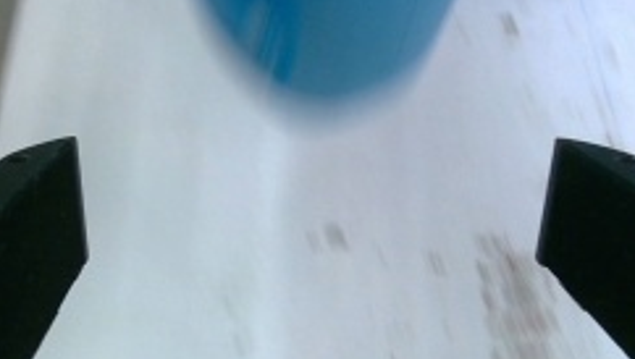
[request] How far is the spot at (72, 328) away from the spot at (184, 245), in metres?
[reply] 0.058 metres
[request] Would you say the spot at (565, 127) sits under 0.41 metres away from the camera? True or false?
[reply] true
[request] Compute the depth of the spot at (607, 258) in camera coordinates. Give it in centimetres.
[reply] 9.1 centimetres
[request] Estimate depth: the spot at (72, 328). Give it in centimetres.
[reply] 23.6 centimetres
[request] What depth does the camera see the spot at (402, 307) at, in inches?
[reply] 9.7 inches
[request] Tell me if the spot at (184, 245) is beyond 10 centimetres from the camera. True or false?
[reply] true
